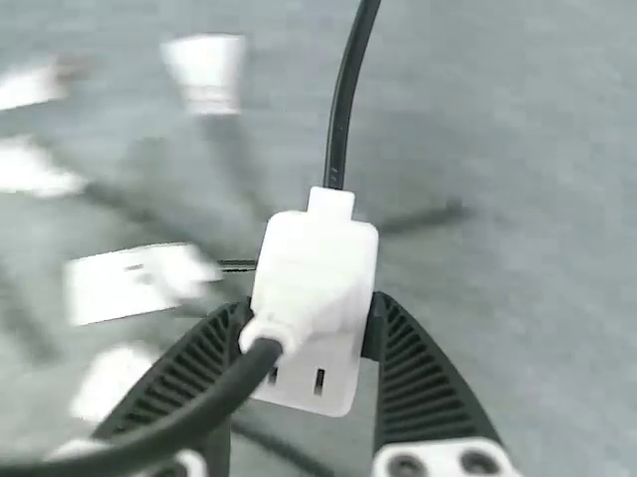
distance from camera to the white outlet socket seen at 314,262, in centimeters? 12.3
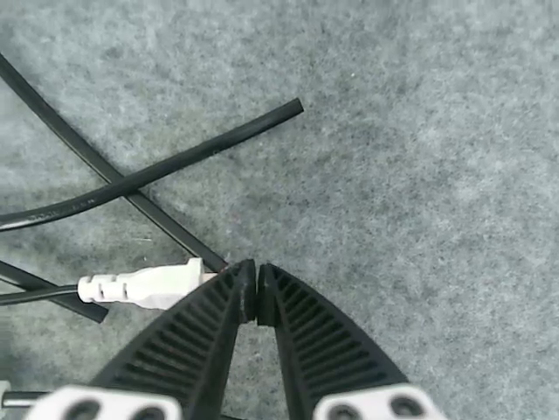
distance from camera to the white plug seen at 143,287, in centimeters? 12.3
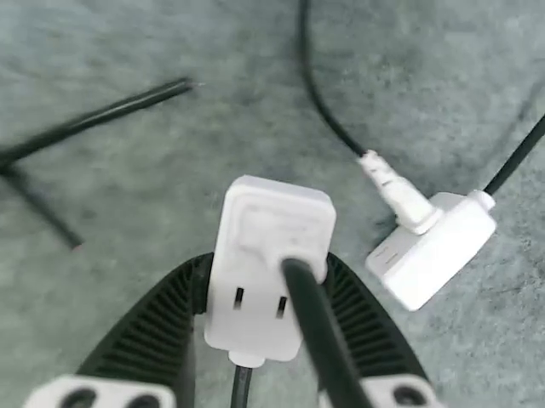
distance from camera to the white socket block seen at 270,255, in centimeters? 11.0
